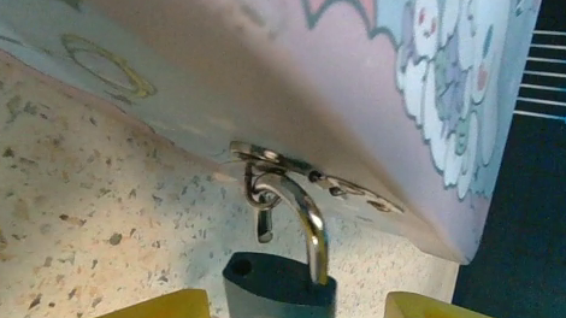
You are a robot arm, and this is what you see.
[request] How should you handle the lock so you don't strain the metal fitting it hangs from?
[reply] Move it gently, without yanking
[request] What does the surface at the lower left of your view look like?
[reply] It is cream-coloured and covered in brown and grey speckles.
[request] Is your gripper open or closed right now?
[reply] Open
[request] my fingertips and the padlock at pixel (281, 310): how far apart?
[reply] 5 mm
